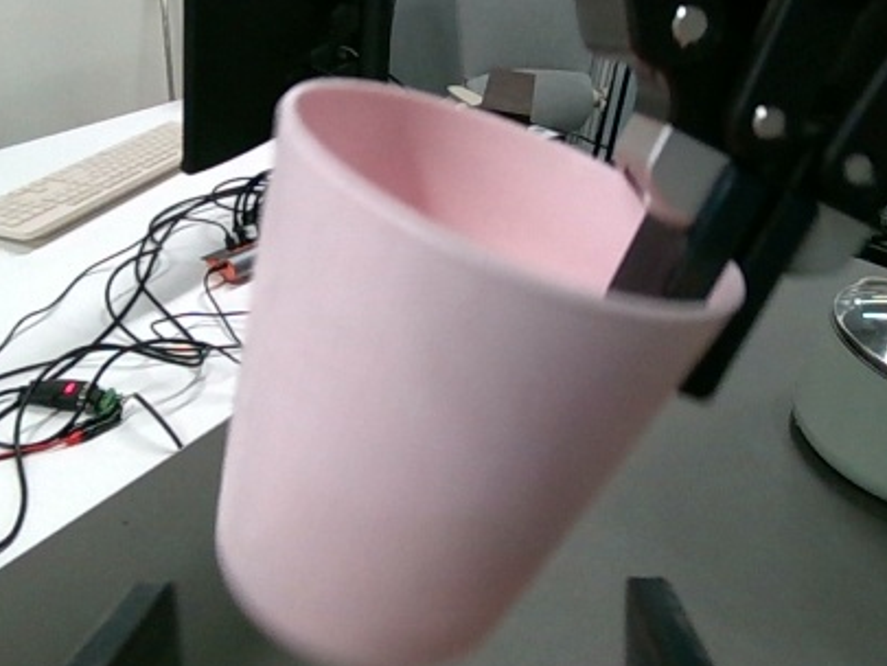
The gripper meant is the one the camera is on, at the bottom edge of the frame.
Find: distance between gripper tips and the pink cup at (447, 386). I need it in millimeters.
53 millimeters, roughly.
